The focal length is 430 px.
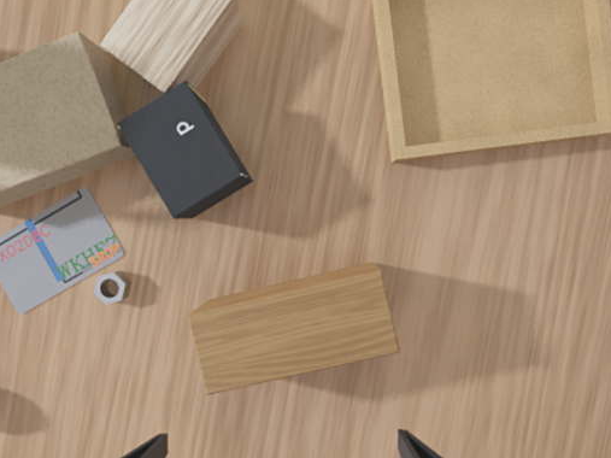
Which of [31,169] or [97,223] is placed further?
[97,223]

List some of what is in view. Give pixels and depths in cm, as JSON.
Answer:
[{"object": "block", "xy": [293, 328], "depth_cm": 23.8}, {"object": "nut", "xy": [105, 292], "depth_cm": 28.7}, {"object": "card", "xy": [54, 251], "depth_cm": 29.2}, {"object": "box", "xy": [184, 152], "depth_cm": 24.9}, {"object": "tray", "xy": [493, 71], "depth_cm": 27.7}]

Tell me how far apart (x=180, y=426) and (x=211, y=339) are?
96 mm

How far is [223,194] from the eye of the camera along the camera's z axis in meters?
0.270

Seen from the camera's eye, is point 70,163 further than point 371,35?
No

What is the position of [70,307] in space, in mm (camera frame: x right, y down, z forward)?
(-162, 54, 294)

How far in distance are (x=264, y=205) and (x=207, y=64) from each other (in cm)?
9.9

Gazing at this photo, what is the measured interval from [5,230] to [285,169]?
19.8 cm

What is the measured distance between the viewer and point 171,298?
291 millimetres

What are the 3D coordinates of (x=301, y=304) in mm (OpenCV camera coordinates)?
(-2, 42, 238)

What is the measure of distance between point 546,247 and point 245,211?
0.201m

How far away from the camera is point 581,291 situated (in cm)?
28.1

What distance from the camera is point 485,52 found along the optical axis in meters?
0.277

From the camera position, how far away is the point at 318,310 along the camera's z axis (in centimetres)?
23.7

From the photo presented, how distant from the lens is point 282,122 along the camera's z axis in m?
0.285

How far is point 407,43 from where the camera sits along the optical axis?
278mm

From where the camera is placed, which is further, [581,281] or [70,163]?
[581,281]

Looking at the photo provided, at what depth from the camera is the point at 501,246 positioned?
11.10 inches
